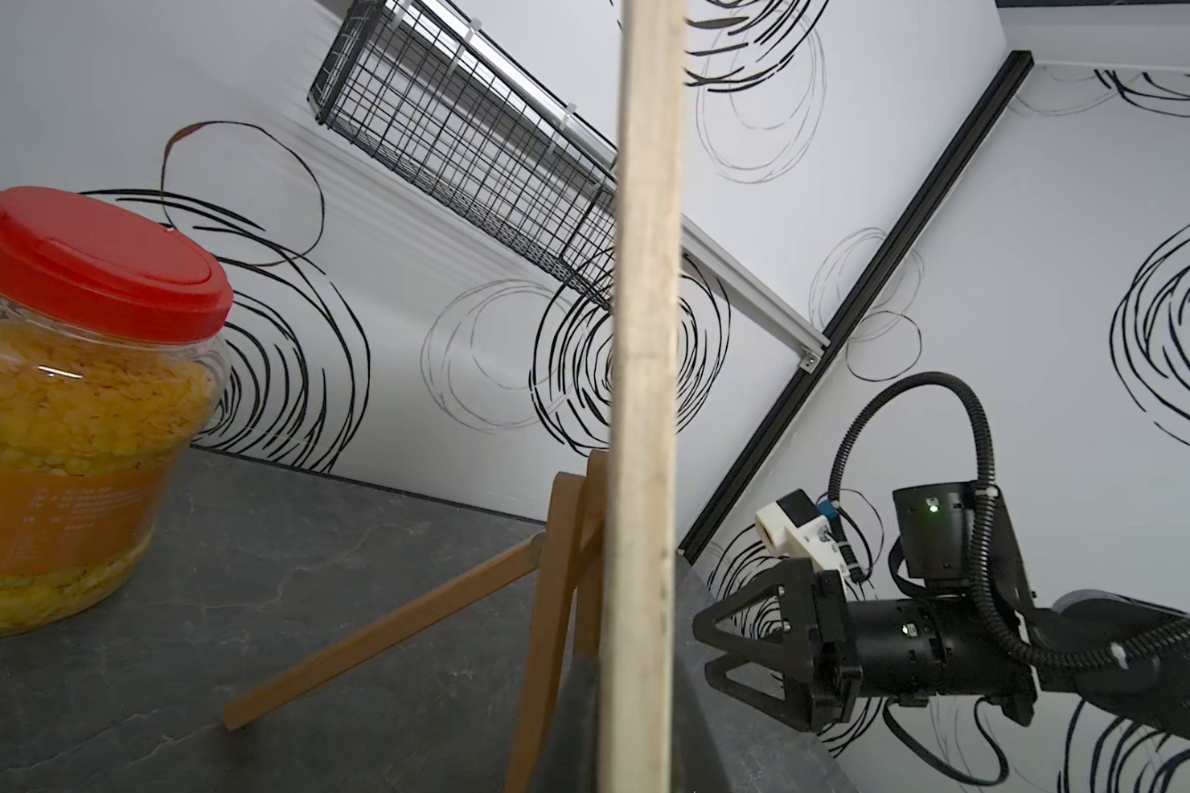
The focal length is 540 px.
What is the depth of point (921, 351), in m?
0.831
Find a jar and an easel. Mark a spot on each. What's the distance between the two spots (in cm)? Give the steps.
Jar: at (42, 355), depth ≈ 25.6 cm
Easel: at (417, 616), depth ≈ 26.6 cm
Offset across the image ≈ 21.2 cm
Depth offset = 26.6 - 25.6 = 1.0 cm
Distance = √(offset across the image² + depth offset²) = √(21.2² + 1.0²) = 21.2 cm
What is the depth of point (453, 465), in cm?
68.4
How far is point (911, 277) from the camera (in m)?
0.880
